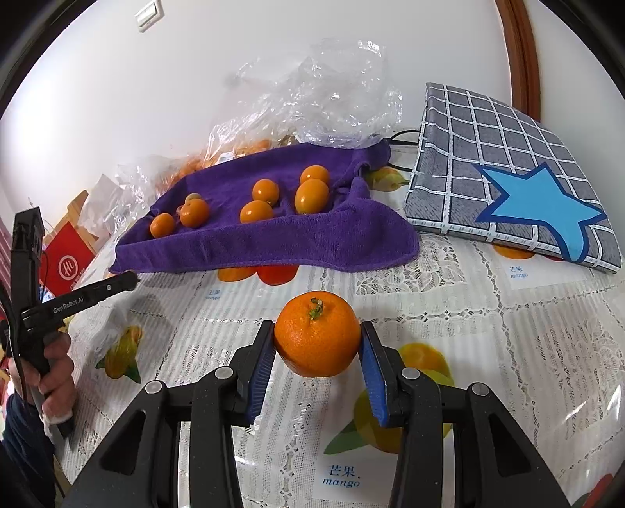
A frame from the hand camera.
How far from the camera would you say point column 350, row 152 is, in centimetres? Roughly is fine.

Somewhere near 27 cm.

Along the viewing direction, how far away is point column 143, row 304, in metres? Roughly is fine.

Its depth is about 0.21 m.

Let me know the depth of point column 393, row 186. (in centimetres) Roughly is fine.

Its depth is about 25 cm.

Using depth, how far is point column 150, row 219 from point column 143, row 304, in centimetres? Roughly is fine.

Close to 16 cm.

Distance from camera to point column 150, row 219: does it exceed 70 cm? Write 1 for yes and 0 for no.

0

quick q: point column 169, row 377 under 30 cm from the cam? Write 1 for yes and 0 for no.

1

